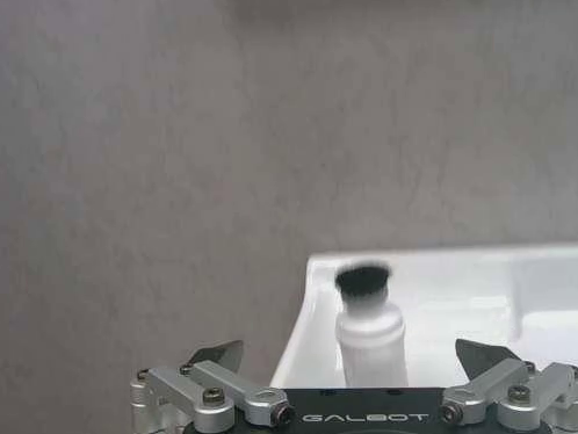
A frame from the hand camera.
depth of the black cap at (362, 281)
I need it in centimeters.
25.0 centimeters.
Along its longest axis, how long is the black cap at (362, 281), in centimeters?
2.8 centimeters.
